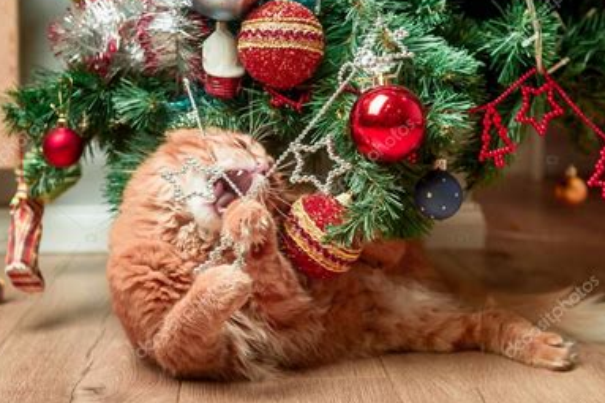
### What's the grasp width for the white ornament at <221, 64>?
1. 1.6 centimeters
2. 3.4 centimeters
2

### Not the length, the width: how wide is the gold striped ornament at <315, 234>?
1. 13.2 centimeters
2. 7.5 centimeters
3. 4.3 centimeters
2

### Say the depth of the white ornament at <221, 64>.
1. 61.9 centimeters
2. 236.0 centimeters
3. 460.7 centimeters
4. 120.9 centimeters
4

